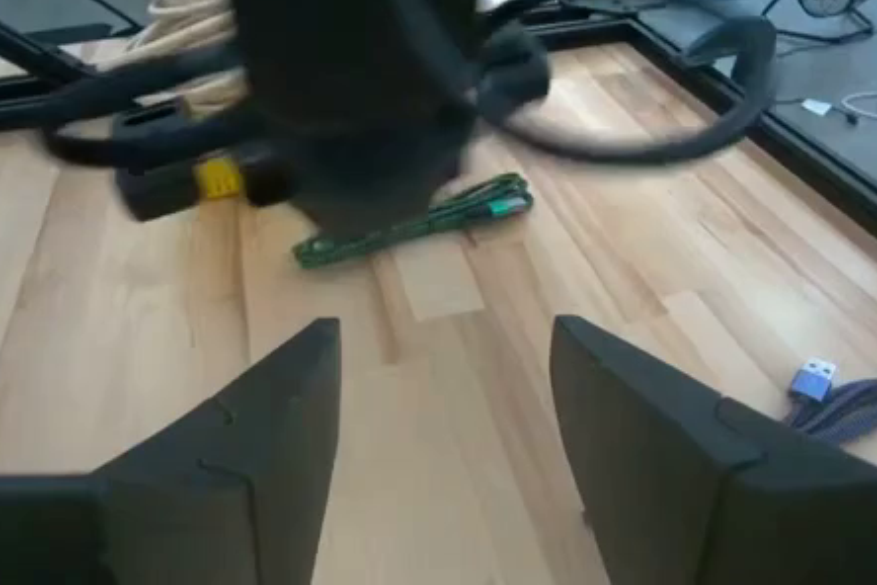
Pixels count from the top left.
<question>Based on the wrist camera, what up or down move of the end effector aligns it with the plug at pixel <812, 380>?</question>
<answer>Down by 11.8 centimeters</answer>
